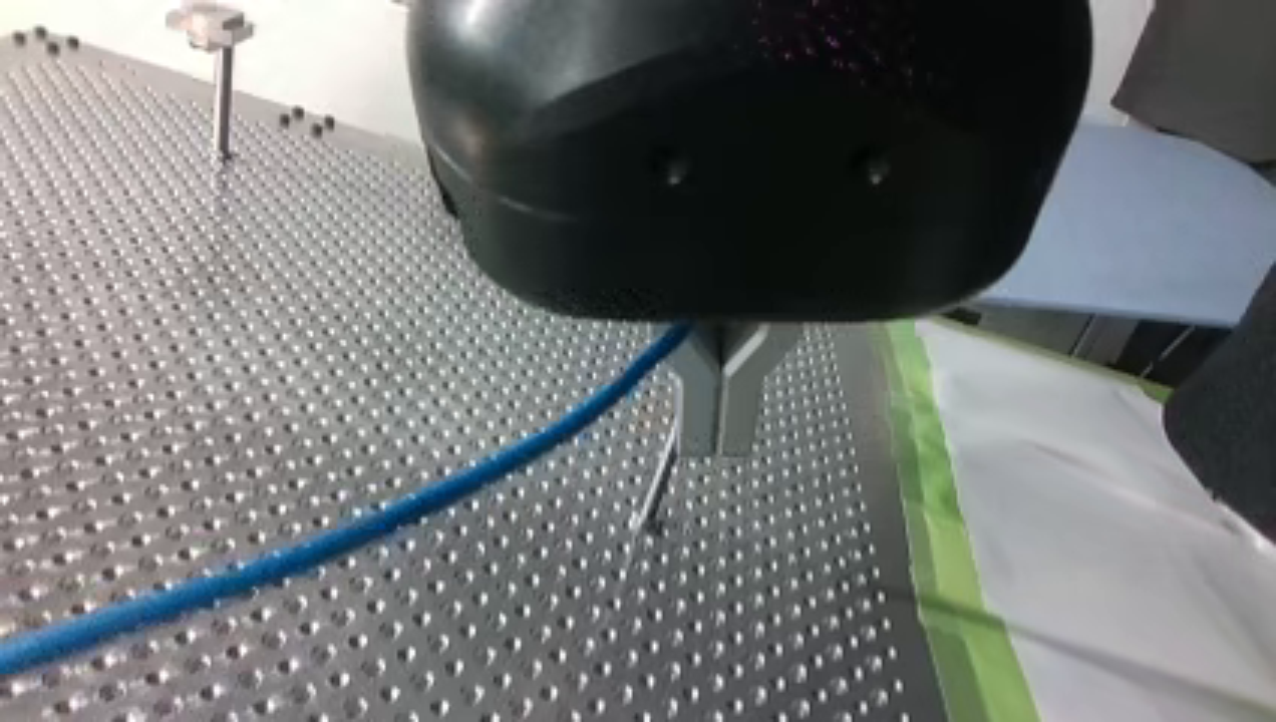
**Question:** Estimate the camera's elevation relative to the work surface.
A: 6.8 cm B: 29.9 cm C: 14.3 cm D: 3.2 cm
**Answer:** B

